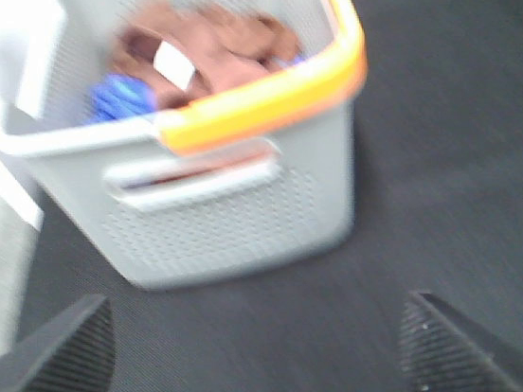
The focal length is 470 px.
**What lateral offset separates the black table cover at pixel 446,140 from the gripper's fingertips? Report lengths in cm.**
right 20.7

**how far do the fingers have to go forward to get to the black table cover at pixel 446,140
Report lengths in cm. Just the number.**
38.3

